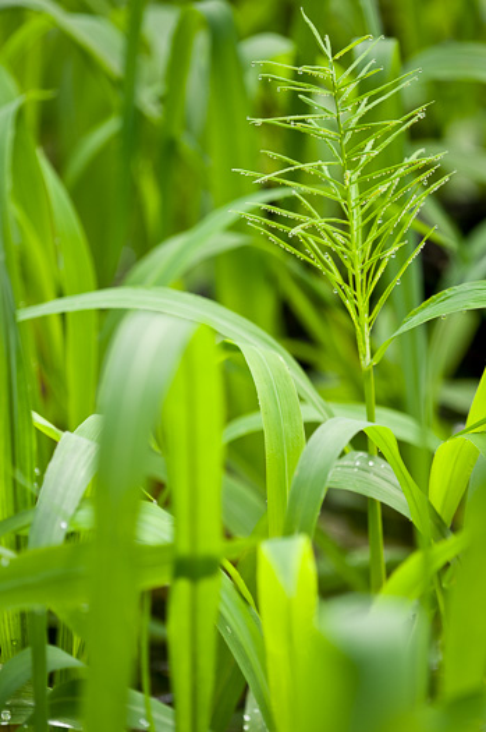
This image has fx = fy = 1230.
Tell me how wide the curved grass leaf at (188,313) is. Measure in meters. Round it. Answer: About 0.01 meters.
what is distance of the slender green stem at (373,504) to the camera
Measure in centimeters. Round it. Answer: About 49 centimeters.
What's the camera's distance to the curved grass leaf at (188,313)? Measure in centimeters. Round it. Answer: About 51 centimeters.
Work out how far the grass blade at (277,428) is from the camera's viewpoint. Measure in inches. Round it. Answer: About 18 inches.
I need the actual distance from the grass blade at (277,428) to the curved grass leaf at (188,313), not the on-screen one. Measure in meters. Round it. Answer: About 0.07 meters.
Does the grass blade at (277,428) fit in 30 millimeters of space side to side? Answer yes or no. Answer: Yes.
